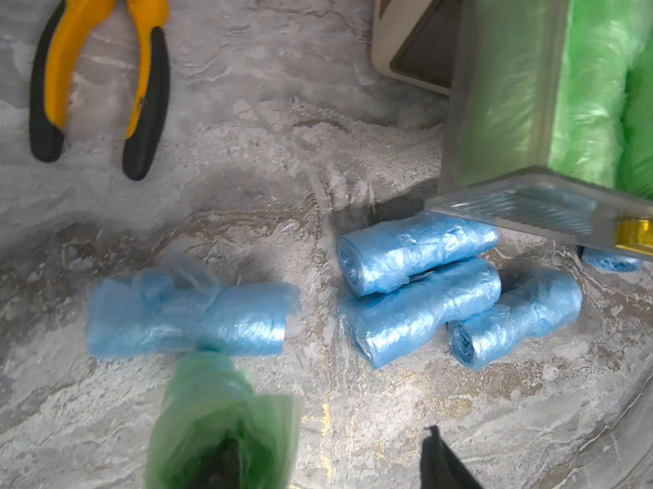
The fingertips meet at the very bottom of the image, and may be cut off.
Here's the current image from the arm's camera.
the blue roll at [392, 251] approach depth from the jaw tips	4.8 in.
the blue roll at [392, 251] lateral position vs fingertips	Right 1.4 in.
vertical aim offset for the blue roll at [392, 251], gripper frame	Up 0.3 in.
